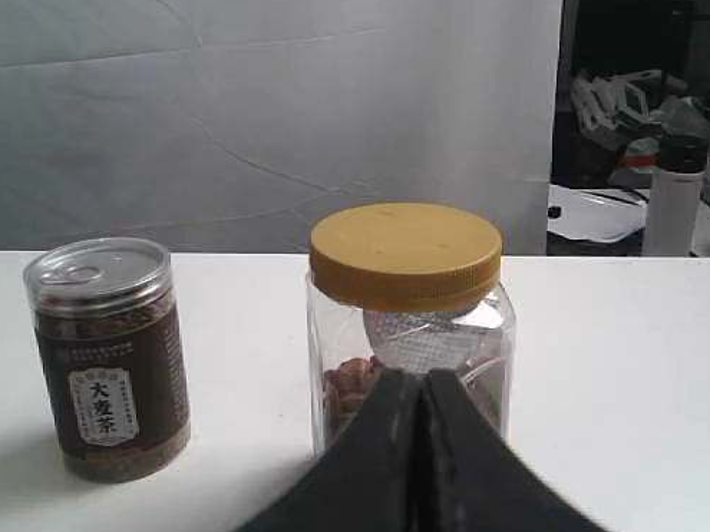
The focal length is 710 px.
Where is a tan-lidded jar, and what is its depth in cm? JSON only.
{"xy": [405, 254], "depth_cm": 32.6}
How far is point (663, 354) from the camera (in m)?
0.557
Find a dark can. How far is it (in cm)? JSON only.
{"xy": [106, 357], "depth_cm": 38.7}
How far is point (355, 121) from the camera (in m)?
0.978
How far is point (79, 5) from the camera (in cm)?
92.3
